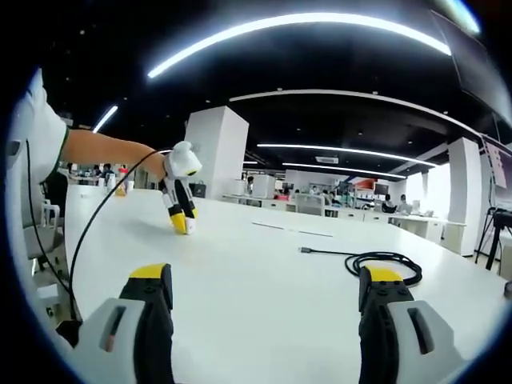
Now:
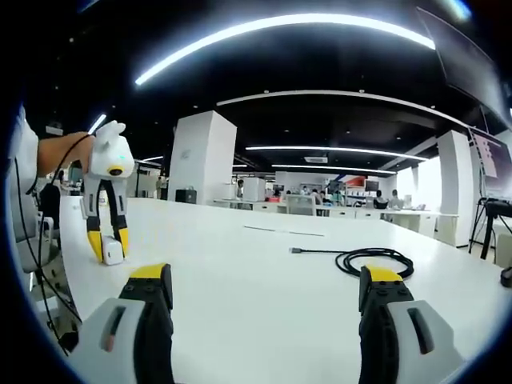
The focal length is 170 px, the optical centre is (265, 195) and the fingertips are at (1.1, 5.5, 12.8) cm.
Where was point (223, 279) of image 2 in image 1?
[228, 276]
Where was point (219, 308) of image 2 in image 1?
[223, 305]
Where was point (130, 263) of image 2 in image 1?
[134, 255]
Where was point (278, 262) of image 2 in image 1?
[285, 260]
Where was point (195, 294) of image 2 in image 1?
[199, 290]
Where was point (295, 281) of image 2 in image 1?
[302, 281]
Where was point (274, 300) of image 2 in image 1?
[280, 300]
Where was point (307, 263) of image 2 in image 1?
[315, 263]
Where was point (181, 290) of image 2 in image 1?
[184, 285]
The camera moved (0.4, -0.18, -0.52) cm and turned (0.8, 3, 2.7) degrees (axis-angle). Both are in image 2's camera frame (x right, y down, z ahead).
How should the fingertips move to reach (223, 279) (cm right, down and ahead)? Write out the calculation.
In image 1: (228, 276)
Lens distortion: too large to triangulate
Depth ≈ 21.4 cm
Right of the camera ≈ -5.9 cm
Down from the camera ≈ 12.0 cm
Offset = (right, down, depth) - fingertips = (-5.9, 12.0, 21.4) - (1.1, 5.5, 12.8) = (-7.0, 6.5, 8.6) cm
Would the fingertips close on that exact spot? no
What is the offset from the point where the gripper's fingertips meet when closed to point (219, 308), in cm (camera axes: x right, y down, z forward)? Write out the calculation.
In image 1: (223, 305)
Lens distortion: too large to triangulate
Depth ≈ 14.5 cm
Right of the camera ≈ -4.8 cm
Down from the camera ≈ 12.0 cm
Offset = (right, down, depth) - fingertips = (-4.8, 12.0, 14.5) - (1.1, 5.5, 12.8) = (-5.9, 6.5, 1.7) cm
Would the fingertips close on that exact spot? no
